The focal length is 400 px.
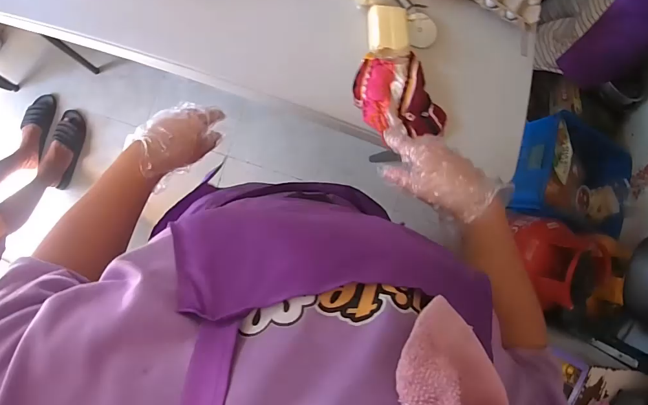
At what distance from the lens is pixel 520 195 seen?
1.42 meters

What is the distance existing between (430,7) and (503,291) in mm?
490

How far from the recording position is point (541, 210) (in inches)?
52.64

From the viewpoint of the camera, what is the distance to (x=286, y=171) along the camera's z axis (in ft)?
4.30

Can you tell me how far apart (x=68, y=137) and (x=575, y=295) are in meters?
1.74

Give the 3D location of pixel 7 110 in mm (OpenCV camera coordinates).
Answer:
(-1194, -329, 1125)

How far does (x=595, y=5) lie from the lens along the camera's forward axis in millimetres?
842

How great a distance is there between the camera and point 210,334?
18.3cm

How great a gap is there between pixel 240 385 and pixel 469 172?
13.49 inches

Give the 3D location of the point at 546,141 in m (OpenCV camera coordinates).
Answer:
(0.815, -0.194, 1.263)

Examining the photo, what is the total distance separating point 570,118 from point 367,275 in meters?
1.46

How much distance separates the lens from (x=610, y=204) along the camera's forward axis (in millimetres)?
1370

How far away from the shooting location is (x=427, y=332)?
7.02 inches

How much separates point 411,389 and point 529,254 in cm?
111.5

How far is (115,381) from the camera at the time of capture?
0.496 ft

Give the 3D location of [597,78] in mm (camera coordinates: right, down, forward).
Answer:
(1055, -414, 1182)

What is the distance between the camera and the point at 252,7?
1.946 feet
